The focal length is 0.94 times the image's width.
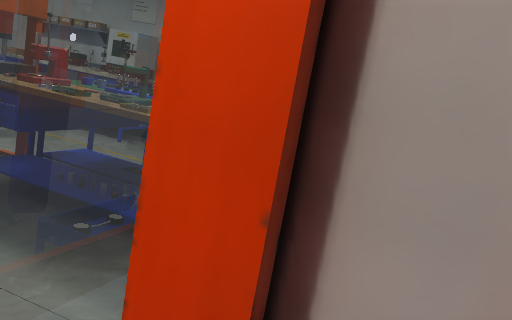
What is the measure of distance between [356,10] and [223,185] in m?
0.106

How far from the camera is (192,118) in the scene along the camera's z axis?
0.242m

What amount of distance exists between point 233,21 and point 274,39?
23 millimetres

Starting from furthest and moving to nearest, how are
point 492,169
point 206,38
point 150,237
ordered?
point 150,237
point 206,38
point 492,169

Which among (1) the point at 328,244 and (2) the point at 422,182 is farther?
(1) the point at 328,244

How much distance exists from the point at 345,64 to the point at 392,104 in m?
0.030

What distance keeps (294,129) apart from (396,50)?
2.35 inches

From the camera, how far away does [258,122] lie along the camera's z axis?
22.8cm

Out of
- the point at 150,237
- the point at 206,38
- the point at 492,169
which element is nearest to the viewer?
the point at 492,169

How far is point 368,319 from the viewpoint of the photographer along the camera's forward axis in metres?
0.242

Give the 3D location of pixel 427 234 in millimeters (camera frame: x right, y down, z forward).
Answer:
(81, 35, 227)

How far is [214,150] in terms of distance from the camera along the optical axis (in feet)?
0.782

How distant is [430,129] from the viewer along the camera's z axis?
0.222 m

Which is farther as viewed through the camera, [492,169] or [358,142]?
[358,142]

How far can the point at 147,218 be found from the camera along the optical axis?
25.8 centimetres

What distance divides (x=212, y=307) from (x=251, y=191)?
0.065 meters

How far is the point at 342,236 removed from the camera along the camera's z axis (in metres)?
0.243

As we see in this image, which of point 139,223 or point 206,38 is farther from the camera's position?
point 139,223

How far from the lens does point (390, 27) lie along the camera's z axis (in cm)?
22.5

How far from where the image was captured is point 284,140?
0.224 meters

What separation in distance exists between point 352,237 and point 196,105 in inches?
4.01

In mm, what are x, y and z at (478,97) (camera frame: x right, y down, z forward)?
(98, -28, 213)

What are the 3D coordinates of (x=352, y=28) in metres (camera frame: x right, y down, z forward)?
(0.046, -0.063, 0.232)
